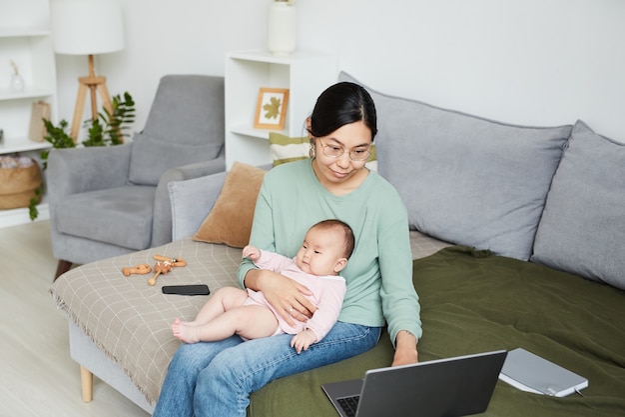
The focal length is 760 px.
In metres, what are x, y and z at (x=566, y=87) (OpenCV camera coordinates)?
(0.86, -0.41, 2.58)

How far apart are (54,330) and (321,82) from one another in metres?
1.49

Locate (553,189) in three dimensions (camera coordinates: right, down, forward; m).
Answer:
(0.75, -0.06, 2.37)

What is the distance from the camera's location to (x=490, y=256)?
2473 mm

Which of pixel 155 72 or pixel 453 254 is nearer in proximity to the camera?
pixel 453 254

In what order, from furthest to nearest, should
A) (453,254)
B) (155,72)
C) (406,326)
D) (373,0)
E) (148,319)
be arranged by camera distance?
(155,72) > (373,0) > (453,254) > (148,319) > (406,326)

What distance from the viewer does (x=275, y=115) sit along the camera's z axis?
3.34 m

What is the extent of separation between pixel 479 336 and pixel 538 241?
1.86ft

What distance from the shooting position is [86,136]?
469cm

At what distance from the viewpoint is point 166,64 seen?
4145 millimetres

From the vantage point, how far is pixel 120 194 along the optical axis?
3420 mm

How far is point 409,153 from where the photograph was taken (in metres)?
2.71

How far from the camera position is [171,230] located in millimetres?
3037

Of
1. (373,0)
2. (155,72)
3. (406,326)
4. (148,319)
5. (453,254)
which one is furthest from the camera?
(155,72)

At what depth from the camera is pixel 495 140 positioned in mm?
2518

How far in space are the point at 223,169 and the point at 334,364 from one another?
170cm

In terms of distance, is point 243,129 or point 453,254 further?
point 243,129

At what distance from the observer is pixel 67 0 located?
3715 mm

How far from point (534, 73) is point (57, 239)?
2092 mm

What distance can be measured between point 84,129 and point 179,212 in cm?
224

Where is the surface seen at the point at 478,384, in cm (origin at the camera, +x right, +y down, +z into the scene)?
(34, 36, 154)

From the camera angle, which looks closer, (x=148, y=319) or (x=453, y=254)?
(x=148, y=319)

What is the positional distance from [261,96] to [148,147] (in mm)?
667
